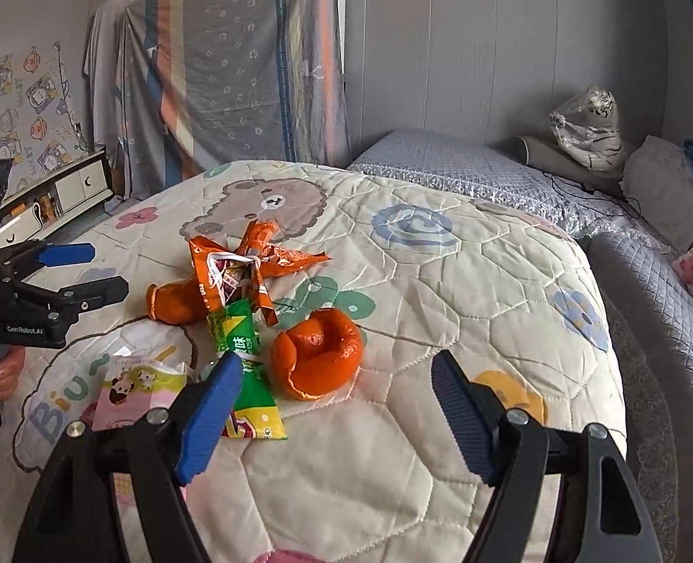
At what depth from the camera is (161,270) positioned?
29.7 cm

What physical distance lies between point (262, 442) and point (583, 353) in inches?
10.06

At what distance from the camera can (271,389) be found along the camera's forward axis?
19.1cm

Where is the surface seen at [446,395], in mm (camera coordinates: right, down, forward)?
(36, 41, 101)

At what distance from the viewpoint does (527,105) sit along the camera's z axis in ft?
4.593

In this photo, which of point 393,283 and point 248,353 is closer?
point 248,353

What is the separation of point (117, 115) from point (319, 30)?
1.622 meters

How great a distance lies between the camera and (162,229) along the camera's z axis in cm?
37.0

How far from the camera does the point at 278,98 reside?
51.92 inches

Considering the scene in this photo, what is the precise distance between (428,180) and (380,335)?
0.853m

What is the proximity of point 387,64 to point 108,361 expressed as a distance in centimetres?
195.7

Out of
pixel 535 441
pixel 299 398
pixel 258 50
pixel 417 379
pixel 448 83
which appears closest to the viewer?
pixel 535 441

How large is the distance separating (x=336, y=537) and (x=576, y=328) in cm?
25.5

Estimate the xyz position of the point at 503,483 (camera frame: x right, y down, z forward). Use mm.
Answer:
(34, 44, 50)

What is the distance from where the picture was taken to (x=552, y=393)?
172 millimetres

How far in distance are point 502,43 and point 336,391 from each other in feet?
6.607

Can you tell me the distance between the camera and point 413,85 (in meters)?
1.555

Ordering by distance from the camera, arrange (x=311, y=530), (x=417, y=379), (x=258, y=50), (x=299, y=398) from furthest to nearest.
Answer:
1. (x=258, y=50)
2. (x=417, y=379)
3. (x=299, y=398)
4. (x=311, y=530)

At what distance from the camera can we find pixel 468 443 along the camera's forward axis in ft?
0.257

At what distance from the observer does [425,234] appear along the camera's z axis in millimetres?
357

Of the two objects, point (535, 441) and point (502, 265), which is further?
point (502, 265)

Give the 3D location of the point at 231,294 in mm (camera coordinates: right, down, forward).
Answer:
(-93, 11, 236)

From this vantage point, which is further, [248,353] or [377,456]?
[248,353]
